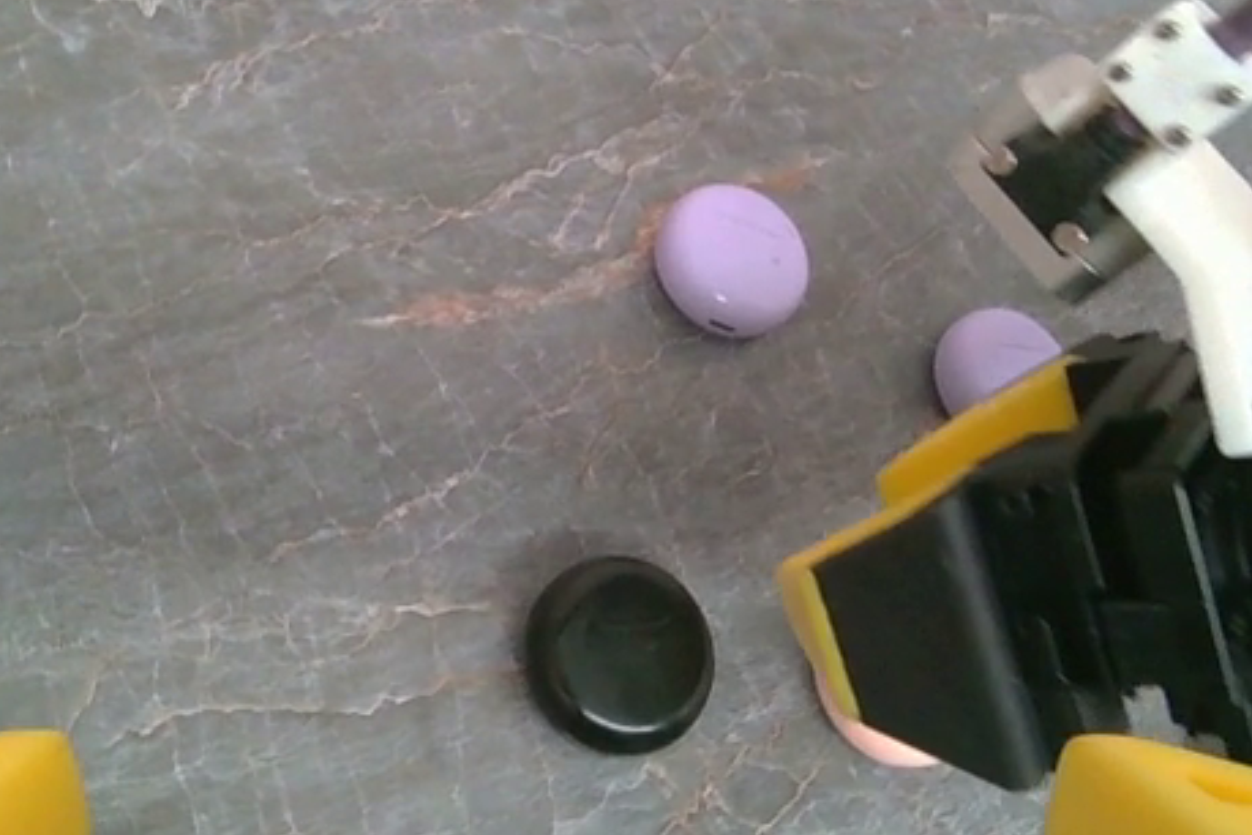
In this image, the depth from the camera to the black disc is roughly 10.2 in.
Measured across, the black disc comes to 1.9 in.
